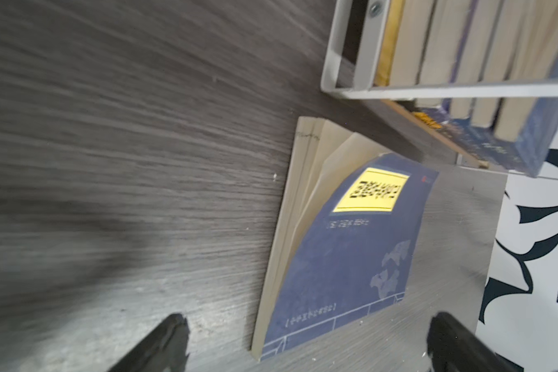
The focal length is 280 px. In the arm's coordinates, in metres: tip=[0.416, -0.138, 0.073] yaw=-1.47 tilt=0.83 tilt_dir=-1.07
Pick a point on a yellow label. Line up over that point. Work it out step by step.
Yellow label: at (363, 199)
Spot straight below the gripper: (219, 269)
Error right in the image: about 0.087 m
Error up in the image: about 0.021 m
Image right, in the arm's axes = (cos(yaw), sin(yaw)) = (cos(-1.47), sin(-1.47)) = (0.101, -0.995)
Image up, in the arm's axes = (-sin(yaw), cos(yaw)) = (0.995, 0.101)
Move = error right * image right + error up * image up = 0.087 * (0.101, -0.995) + 0.021 * (0.995, 0.101) = (0.030, -0.084) m
Target = tip + move = (0.416, -0.138) + (0.030, -0.084) = (0.446, -0.222) m
Distance to move = sqrt(0.030^2 + (-0.084)^2) = 0.089 m
Already lined up (within 0.02 m)? 0.089 >= 0.02, so no
